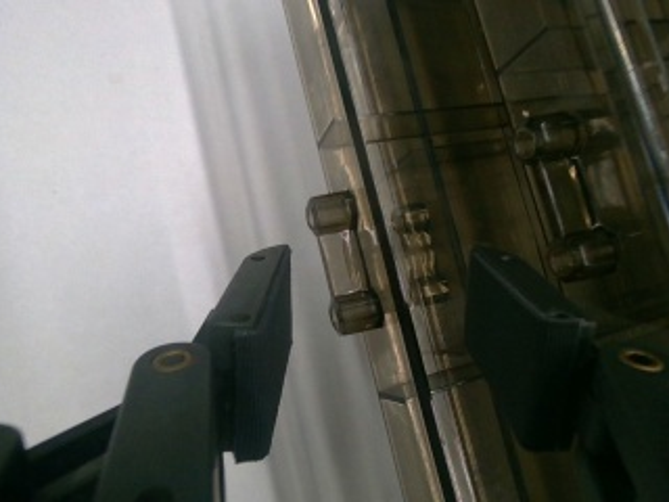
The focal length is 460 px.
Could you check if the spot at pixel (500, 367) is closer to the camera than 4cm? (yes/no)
No
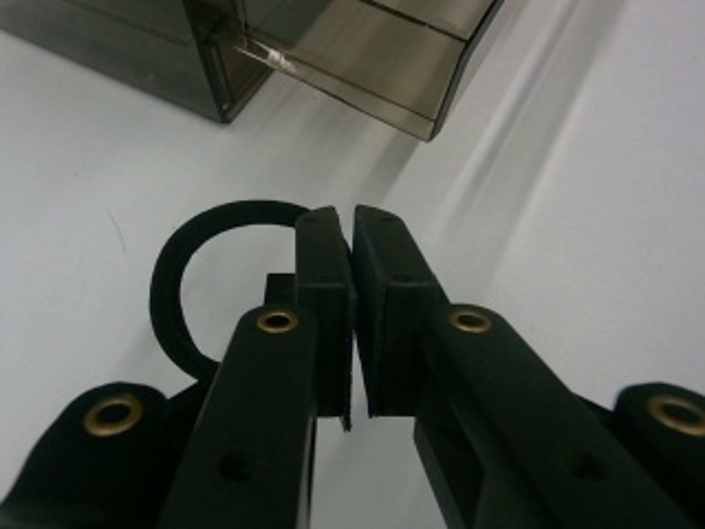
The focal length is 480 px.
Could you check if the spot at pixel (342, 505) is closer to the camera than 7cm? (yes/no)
No
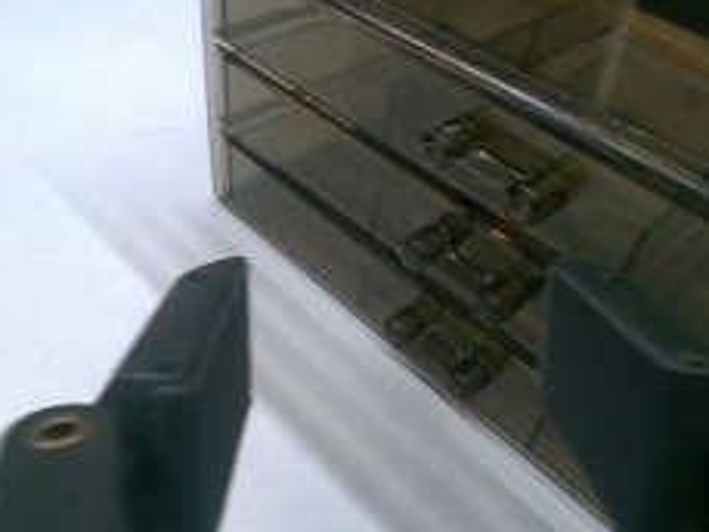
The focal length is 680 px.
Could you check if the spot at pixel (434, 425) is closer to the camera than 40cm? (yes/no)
Yes
